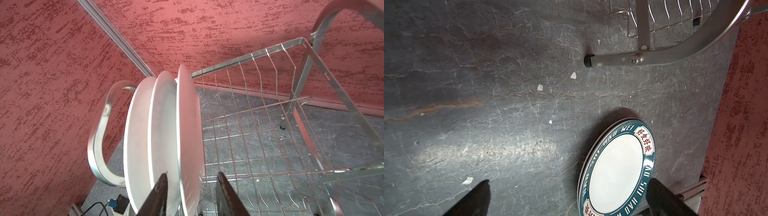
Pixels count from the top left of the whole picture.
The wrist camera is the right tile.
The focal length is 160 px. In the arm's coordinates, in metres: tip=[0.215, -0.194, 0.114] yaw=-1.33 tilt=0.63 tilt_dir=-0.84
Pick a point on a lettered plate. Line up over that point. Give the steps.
Lettered plate: pixel (615, 175)
Spot straight below the gripper: (519, 129)
Gap right in the picture ≈ 0.162 m
Gap up in the picture ≈ -0.113 m
Picture right, in the arm's axes = (cos(yaw), sin(yaw)) = (cos(-1.33), sin(-1.33)) = (0.238, -0.971)
Picture up, in the arm's axes = (-sin(yaw), cos(yaw)) = (0.971, 0.238)
Move = gap right × picture right + gap up × picture up = 0.162 × (0.238, -0.971) + (-0.113) × (0.971, 0.238) = (-0.071, -0.184) m
Target = tip + move = (0.215, -0.194) + (-0.071, -0.184) = (0.144, -0.378) m
Length of the move = √((-0.071)² + (-0.184)²) = 0.197 m
Lined up to begin with (within 0.02 m)? 0.197 ≥ 0.02, so no
